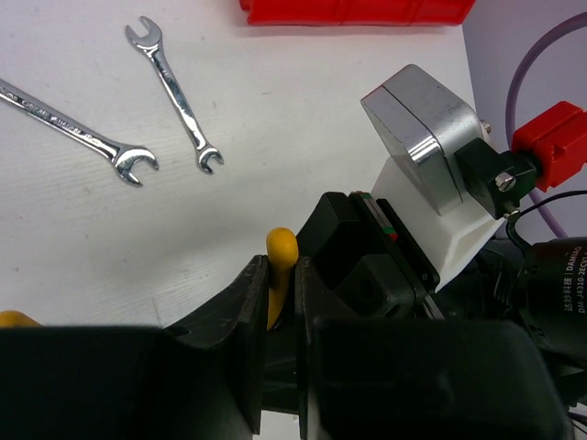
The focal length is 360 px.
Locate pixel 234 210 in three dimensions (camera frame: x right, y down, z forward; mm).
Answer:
(-63, -15, 368)

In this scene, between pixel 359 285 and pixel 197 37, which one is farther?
pixel 197 37

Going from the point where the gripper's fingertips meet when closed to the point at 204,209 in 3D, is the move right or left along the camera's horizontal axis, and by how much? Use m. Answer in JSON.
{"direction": "left", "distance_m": 0.083}

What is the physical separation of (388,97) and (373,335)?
11.5 centimetres

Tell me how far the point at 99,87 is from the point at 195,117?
8.4 cm

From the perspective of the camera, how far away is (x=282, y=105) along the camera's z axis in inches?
15.77

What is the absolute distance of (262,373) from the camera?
0.118 metres

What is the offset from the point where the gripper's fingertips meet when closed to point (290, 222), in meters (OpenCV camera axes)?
(0.000, -0.020, 0.256)

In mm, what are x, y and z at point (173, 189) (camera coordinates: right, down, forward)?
(-114, -34, 335)

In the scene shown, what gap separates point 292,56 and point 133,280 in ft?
0.965

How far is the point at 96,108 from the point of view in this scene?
0.981 feet

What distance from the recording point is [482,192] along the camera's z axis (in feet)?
0.380

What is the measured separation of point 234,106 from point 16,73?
7.04 inches

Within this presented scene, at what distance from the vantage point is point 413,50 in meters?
0.526

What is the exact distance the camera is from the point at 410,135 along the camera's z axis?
4.66 inches

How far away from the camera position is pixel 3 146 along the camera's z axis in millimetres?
265

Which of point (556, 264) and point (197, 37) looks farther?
point (197, 37)

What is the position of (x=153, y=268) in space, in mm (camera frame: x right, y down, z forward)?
(-129, 39, 325)

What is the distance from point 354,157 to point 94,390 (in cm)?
45.0

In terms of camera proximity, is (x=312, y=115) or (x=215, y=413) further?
(x=312, y=115)

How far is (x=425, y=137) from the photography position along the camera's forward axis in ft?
0.379

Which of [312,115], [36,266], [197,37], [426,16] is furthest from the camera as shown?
[426,16]

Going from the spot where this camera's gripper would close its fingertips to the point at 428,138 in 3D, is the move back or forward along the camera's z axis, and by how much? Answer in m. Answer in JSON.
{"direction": "back", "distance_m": 0.034}

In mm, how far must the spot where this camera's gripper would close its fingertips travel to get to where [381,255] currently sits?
41

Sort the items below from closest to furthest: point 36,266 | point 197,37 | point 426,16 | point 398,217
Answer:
point 398,217, point 36,266, point 197,37, point 426,16

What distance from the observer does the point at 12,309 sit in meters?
0.268

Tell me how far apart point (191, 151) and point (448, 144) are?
277 millimetres
